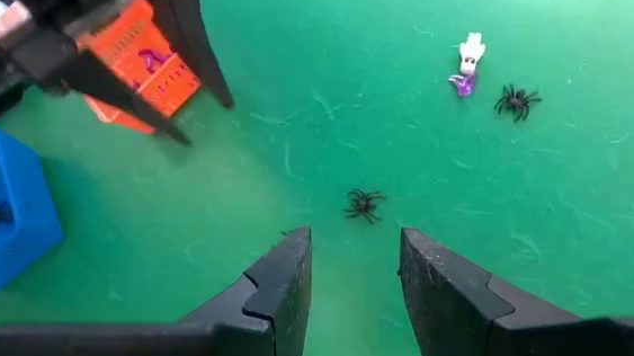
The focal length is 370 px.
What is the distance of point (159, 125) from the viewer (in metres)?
0.215

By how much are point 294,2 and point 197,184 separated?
21.5 centimetres

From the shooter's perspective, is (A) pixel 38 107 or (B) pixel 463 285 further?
(A) pixel 38 107

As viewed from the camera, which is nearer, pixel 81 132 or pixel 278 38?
pixel 278 38

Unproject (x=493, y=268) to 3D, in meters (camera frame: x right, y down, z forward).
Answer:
(0.122, 0.062, 0.246)

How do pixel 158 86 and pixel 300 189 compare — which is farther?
pixel 158 86

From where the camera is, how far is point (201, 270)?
12.40 inches

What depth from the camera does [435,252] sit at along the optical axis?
0.281 feet

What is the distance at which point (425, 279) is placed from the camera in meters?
0.083

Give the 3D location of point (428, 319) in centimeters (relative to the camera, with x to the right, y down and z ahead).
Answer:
(2.5, 3.2, 8.2)

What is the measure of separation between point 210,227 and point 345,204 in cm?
12.4

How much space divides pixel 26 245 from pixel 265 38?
29.9 centimetres

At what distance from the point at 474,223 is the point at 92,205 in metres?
0.362

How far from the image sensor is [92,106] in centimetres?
34.2

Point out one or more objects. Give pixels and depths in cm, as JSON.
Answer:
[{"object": "black spider", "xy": [364, 205], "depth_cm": 29.1}]

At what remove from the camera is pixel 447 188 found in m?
0.275

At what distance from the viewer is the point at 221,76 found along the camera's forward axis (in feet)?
0.745

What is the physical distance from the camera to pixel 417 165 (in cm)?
28.9
